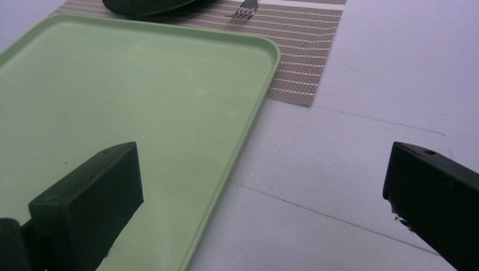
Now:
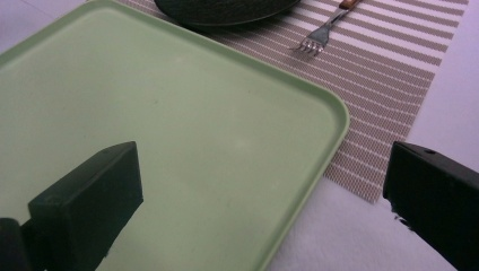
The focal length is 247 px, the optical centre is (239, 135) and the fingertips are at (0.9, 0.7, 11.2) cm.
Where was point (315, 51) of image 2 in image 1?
[249, 15]
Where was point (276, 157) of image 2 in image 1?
[229, 95]
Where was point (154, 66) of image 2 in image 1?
[116, 56]
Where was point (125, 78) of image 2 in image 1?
[93, 71]
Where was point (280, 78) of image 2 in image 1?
[223, 39]
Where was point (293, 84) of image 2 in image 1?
[233, 41]
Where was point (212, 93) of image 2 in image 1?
[170, 64]
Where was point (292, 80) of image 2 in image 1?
[232, 38]
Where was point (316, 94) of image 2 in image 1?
[253, 43]
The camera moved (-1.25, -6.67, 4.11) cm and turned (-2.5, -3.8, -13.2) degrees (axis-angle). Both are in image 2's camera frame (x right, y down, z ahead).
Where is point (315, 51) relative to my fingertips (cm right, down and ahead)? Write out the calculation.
Same point in image 1: (249, 15)
Lens distortion: small
Without the rotation = (249, 15) rotated by (2.5, 3.8, 13.2) degrees = (295, 8)
Parallax in y = 8 - 51 = -43 px
Pixels from centre = 8 - 135 = -127 px
Depth = (focal length × move down - pixels from centre × move ahead) / parallax = (247 × (-6.67) - (-127) × 4.11) / (-43) = (-1647.49 - (-521.97)) / (-43) = -1125.52 / (-43) = 26.2 cm
Right of the camera = (x - centre x) × depth / focal length = (315 - 239) × 26.2 / 247 = 8.1 cm
Down from the camera = (y - centre y) × depth / focal length = (51 - 135) × 26.2 / 247 = -8.9 cm
Offset = (right, down, depth) - fingertips = (8.1, -8.9, 26.2) - (0.9, 0.7, 11.2) = (7.2, -9.6, 15.0) cm
Between the fingers? no
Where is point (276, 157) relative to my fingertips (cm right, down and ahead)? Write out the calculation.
Same point in image 1: (229, 95)
Lens distortion: small
Without the rotation = (229, 95) rotated by (2.5, 3.8, 13.2) degrees = (256, 85)
Parallax in y = 85 - 157 = -72 px
Pixels from centre = 85 - 135 = -50 px
Depth = (focal length × move down - pixels from centre × move ahead) / parallax = (247 × (-6.67) - (-50) × 4.11) / (-72) = (-1647.49 - (-205.5)) / (-72) = -1441.99 / (-72) = 20.0 cm
Right of the camera = (x - centre x) × depth / focal length = (276 - 239) × 20.0 / 247 = 3.0 cm
Down from the camera = (y - centre y) × depth / focal length = (157 - 135) × 20.0 / 247 = 1.8 cm
Offset = (right, down, depth) - fingertips = (3.0, 1.8, 20.0) - (0.9, 0.7, 11.2) = (2.1, 1.1, 8.8) cm
Between the fingers? no
